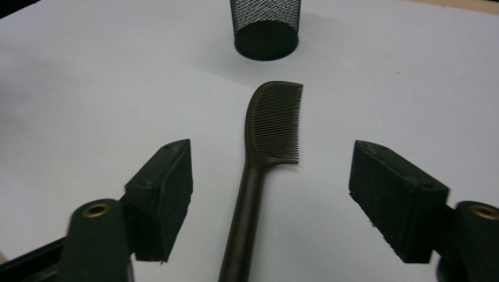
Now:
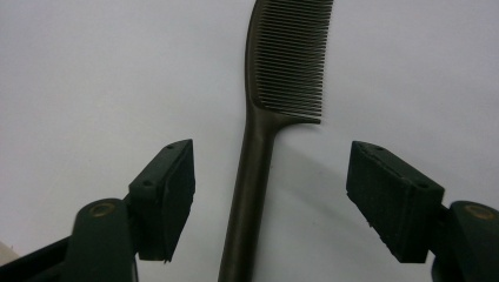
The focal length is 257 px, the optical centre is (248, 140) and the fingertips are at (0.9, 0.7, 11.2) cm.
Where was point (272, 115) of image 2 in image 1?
[264, 157]
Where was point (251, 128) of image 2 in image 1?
[248, 166]
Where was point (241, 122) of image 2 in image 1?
[241, 164]
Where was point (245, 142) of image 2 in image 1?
[243, 176]
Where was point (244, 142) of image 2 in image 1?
[242, 177]
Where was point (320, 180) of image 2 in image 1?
[303, 206]
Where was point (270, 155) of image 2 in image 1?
[262, 187]
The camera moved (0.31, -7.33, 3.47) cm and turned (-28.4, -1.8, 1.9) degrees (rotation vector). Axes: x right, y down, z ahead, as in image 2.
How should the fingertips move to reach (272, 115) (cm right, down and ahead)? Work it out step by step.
Match in image 1: (264, 157)
Lens distortion: small
With the camera's turn undone = (264, 157) rotated by (28.4, 1.8, -1.9) degrees = (273, 21)
Disparity in y = 21 - 115 = -94 px
Pixels from centre = 21 - 140 = -119 px
Depth = (focal length · move down - pixels from centre · move ahead) / disparity = (257 · (-7.33) - (-119) · 3.47) / (-94) = (-1883.81 - (-412.93)) / (-94) = -1470.88 / (-94) = 15.6 cm
Right of the camera = (x - centre x) · depth / focal length = (272 - 248) · 15.6 / 257 = 1.5 cm
Down from the camera = (y - centre y) · depth / focal length = (115 - 140) · 15.6 / 257 = -1.5 cm
Offset = (right, down, depth) - fingertips = (1.5, -1.5, 15.6) - (0.9, 0.7, 11.2) = (0.6, -2.2, 4.4) cm
Between the fingers? no
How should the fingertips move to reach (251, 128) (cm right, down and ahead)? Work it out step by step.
Match in image 1: (248, 166)
Lens distortion: small
With the camera's turn undone = (248, 166) rotated by (28.4, 1.8, -1.9) degrees = (255, 33)
Disparity in y = 33 - 128 = -95 px
Pixels from centre = 33 - 140 = -107 px
Depth = (focal length · move down - pixels from centre · move ahead) / disparity = (257 · (-7.33) - (-107) · 3.47) / (-95) = (-1883.81 - (-371.29)) / (-95) = -1512.52 / (-95) = 15.9 cm
Right of the camera = (x - centre x) · depth / focal length = (251 - 248) · 15.9 / 257 = 0.2 cm
Down from the camera = (y - centre y) · depth / focal length = (128 - 140) · 15.9 / 257 = -0.7 cm
Offset = (right, down, depth) - fingertips = (0.2, -0.7, 15.9) - (0.9, 0.7, 11.2) = (-0.7, -1.4, 4.7) cm
Between the fingers? no
